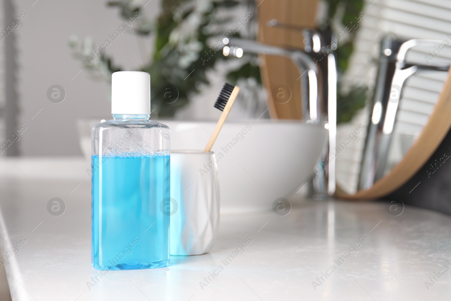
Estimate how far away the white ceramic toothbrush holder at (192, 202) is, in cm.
90.8
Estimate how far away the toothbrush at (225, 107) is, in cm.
92.3
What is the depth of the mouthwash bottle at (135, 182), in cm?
86.1
